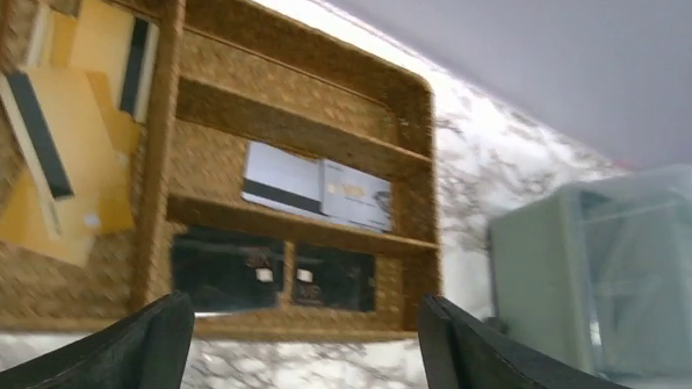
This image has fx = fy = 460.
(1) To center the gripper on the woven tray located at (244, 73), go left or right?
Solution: Left
